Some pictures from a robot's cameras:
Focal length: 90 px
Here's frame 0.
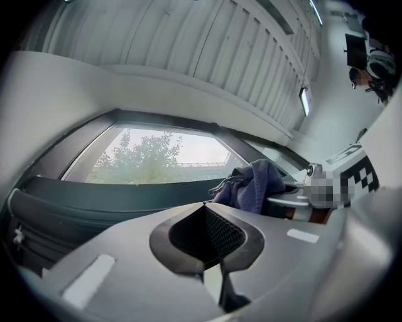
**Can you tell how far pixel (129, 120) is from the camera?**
62 cm

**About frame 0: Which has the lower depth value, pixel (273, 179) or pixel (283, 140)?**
pixel (273, 179)

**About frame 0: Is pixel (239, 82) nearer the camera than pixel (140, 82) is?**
no

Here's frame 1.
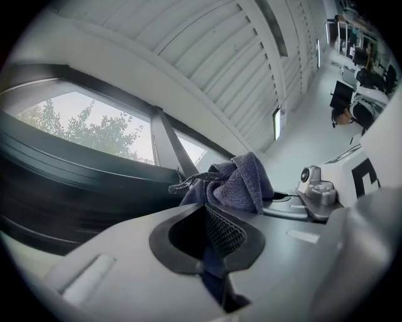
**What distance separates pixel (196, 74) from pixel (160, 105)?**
63 cm

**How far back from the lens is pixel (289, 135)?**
253 cm

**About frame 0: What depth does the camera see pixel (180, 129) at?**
85 cm

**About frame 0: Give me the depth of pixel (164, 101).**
70 cm

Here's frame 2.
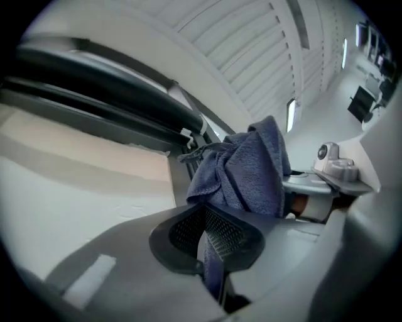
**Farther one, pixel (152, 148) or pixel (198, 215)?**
pixel (152, 148)

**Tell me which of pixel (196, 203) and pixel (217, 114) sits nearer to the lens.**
pixel (196, 203)

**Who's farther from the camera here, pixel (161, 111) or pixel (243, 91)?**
pixel (243, 91)

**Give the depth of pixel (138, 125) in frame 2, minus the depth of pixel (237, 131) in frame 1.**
-154 cm

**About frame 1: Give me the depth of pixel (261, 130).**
236 cm

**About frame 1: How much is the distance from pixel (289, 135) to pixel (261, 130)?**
134 cm

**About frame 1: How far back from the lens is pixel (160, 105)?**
74 cm

